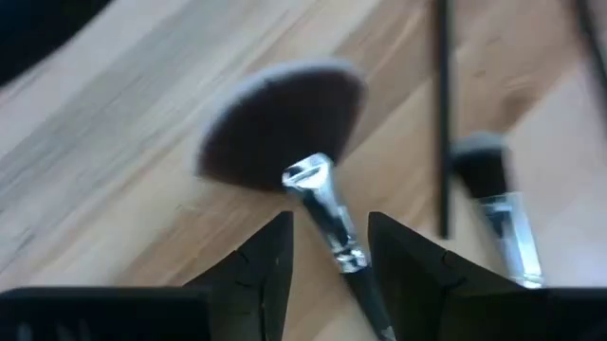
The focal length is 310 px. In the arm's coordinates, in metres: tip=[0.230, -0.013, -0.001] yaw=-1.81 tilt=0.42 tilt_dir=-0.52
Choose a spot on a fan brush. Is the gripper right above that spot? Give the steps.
Fan brush: at (313, 185)
Spot straight below the gripper: (328, 223)
Error right in the picture ~ -0.006 m
Error up in the picture ~ 0.015 m
Picture right, in the arm's axes = (cos(yaw), sin(yaw)) = (cos(-1.81), sin(-1.81)) = (-0.237, -0.972)
Picture up, in the arm's axes = (-sin(yaw), cos(yaw)) = (0.972, -0.237)
Move = error right * picture right + error up * picture up = -0.006 * (-0.237, -0.972) + 0.015 * (0.972, -0.237) = (0.016, 0.002) m
Target = tip + move = (0.230, -0.013) + (0.016, 0.002) = (0.246, -0.011) m
Length of the move = sqrt(0.016**2 + 0.002**2) = 0.016 m
Lined up (within 0.02 m)? 0.016 < 0.02, so yes
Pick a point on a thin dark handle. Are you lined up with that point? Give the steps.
Thin dark handle: at (442, 113)
Spot straight below the gripper: (328, 223)
Error right in the picture ~ 0.052 m
Error up in the picture ~ 0.047 m
Picture right, in the arm's axes = (cos(yaw), sin(yaw)) = (cos(-1.81), sin(-1.81)) = (-0.237, -0.972)
Picture up, in the arm's axes = (-sin(yaw), cos(yaw)) = (0.972, -0.237)
Move = error right * picture right + error up * picture up = 0.052 * (-0.237, -0.972) + 0.047 * (0.972, -0.237) = (0.033, -0.062) m
Target = tip + move = (0.230, -0.013) + (0.033, -0.062) = (0.263, -0.075) m
Length of the move = sqrt(0.033**2 + (-0.062)**2) = 0.070 m
Lined up (within 0.02 m)? 0.070 >= 0.02, so no
